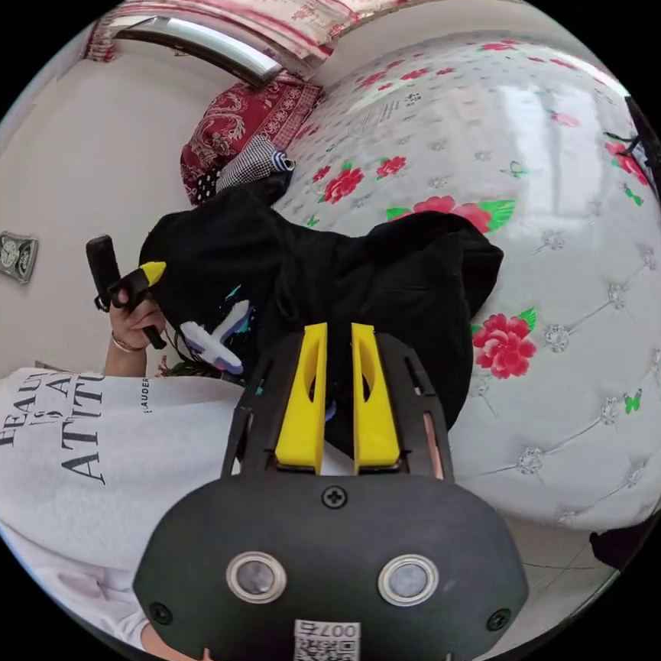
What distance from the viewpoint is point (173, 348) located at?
153.0 centimetres

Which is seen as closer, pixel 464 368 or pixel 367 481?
pixel 367 481

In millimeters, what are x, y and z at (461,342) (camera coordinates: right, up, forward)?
(169, -15, 247)

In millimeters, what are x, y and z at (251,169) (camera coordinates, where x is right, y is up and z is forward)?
(-390, 806, 858)

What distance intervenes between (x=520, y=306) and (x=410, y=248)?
208 mm

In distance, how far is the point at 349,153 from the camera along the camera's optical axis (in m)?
0.693

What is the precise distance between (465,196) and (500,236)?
131 mm

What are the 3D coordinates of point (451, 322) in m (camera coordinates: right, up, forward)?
(0.158, 0.010, 0.257)

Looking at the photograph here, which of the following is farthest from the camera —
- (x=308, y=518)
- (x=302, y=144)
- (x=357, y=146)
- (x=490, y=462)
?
(x=302, y=144)

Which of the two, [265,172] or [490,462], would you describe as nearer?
[490,462]

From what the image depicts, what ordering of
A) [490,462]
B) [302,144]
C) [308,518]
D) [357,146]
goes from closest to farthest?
1. [308,518]
2. [490,462]
3. [357,146]
4. [302,144]

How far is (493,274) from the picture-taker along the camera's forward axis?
0.267 meters

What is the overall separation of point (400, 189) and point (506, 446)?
58.5 centimetres

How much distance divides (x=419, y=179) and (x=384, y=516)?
61.5 cm

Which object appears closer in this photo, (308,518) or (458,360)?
(308,518)

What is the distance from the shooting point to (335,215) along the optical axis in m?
0.624

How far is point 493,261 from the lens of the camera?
0.261m

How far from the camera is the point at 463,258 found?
0.272m

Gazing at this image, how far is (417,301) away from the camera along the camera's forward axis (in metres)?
0.296

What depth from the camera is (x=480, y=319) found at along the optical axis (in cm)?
29.1

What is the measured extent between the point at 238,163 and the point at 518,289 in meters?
1.299

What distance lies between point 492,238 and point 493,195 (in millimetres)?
113

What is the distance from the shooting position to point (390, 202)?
0.480m
